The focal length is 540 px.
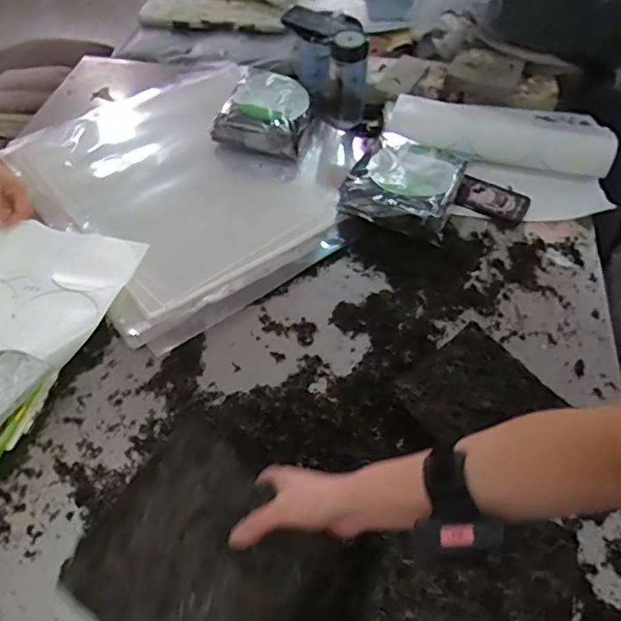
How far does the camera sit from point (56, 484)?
2.331 feet

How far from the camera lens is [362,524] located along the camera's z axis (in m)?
0.479

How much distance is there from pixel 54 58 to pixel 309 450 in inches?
60.62

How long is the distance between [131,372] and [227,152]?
52.2 cm

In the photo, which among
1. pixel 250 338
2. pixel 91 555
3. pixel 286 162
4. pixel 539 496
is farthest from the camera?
pixel 286 162

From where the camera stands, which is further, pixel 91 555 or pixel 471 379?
pixel 471 379

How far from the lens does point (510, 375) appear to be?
0.767 meters

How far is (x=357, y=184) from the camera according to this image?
95.7 cm

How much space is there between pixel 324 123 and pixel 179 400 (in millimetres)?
715

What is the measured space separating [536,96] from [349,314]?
78.0cm

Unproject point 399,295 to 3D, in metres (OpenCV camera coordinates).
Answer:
(0.149, -0.025, 0.912)

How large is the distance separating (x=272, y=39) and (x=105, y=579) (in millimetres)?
1284

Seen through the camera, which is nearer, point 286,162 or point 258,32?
point 286,162

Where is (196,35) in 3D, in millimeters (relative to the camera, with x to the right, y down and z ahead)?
(-301, -729, 1441)

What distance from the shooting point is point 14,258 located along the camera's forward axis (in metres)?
0.922

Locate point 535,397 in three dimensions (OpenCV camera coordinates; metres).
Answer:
(0.311, 0.120, 0.749)

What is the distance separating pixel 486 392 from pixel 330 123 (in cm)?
72.0

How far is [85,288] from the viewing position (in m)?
0.879

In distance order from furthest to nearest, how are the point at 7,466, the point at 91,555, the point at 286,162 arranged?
the point at 286,162 → the point at 7,466 → the point at 91,555

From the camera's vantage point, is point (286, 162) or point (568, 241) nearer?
point (568, 241)

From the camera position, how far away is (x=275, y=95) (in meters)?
1.137

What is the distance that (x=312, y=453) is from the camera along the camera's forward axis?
715 millimetres

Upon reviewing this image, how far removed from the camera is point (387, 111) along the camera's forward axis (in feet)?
3.894
